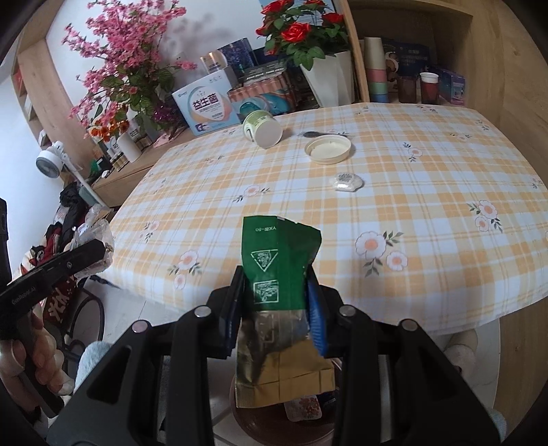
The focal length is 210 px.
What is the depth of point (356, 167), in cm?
33.6
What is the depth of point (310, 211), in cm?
30.2
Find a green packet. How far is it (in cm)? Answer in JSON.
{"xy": [278, 248], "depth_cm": 11.4}
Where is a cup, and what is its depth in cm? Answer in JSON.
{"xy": [428, 79], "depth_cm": 40.2}
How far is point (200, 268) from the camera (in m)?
0.293
